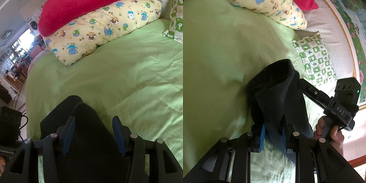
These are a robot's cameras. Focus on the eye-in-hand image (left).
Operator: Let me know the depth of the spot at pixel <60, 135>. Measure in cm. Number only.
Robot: 7.9
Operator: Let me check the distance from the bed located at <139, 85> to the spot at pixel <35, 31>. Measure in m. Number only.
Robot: 2.915
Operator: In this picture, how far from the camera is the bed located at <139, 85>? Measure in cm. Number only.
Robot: 15.8
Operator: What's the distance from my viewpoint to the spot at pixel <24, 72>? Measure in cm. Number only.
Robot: 326.5
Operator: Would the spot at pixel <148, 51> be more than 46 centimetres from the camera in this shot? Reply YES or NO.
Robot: NO
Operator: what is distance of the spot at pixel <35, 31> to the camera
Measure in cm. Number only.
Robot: 183.2
